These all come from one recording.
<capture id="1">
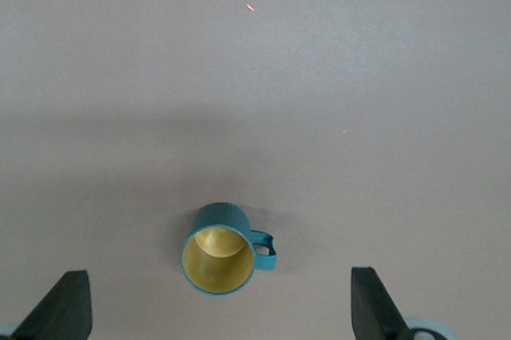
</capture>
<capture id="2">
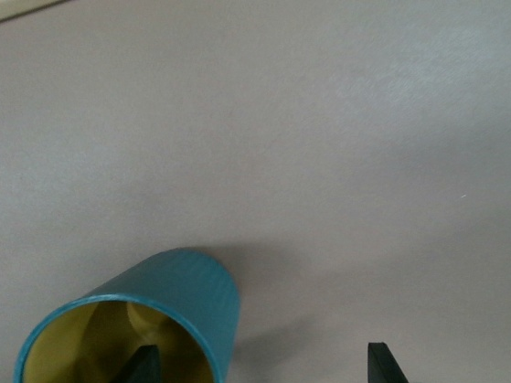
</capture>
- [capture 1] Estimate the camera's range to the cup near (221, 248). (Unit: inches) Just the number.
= 22.6
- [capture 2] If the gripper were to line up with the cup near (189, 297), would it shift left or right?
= left
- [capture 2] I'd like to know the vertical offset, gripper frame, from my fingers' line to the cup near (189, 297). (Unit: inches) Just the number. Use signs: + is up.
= +1.1
